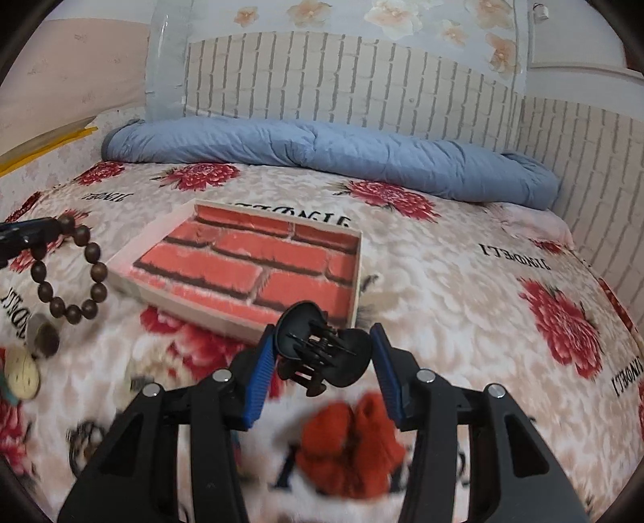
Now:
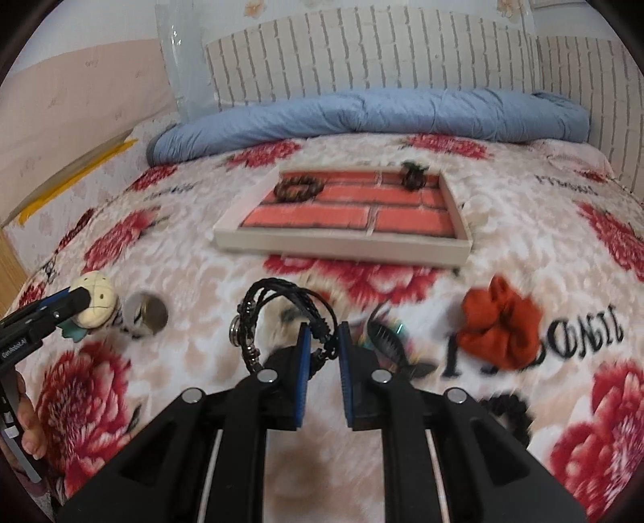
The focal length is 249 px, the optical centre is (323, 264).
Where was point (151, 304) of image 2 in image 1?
[47, 329]
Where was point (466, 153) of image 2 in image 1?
[407, 210]
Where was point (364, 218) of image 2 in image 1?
[251, 282]
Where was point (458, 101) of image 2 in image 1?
[417, 150]
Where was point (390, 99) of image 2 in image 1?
[345, 138]
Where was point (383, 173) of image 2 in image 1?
[297, 225]
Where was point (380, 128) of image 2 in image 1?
[325, 167]
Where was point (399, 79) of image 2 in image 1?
[365, 117]
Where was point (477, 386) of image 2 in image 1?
[309, 505]
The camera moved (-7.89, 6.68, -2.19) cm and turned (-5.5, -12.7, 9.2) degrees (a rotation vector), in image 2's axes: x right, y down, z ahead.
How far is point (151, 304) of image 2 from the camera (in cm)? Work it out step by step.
In image 1: (47, 329)
Lens distortion: too large to triangulate
Depth ≈ 23.9 cm
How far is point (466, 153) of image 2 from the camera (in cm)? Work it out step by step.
In image 1: (407, 210)
Lens distortion: too large to triangulate
Depth ≈ 53.9 cm
